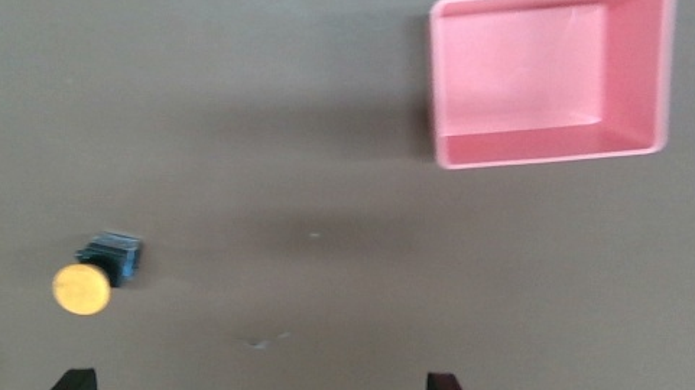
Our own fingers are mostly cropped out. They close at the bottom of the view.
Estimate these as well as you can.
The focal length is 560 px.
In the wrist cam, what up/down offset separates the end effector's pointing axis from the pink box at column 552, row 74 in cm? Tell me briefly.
11.2 centimeters up relative to the gripper axis.

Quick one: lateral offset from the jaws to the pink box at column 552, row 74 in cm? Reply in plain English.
Roughly 19.9 centimeters right for the pink box at column 552, row 74.

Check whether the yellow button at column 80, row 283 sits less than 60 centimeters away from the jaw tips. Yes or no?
Yes

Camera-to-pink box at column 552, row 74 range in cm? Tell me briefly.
Looks like 41.7 centimeters.

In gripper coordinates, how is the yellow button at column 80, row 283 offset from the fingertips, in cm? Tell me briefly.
Move 14.7 centimeters left, 3.8 centimeters down and 23.2 centimeters forward.

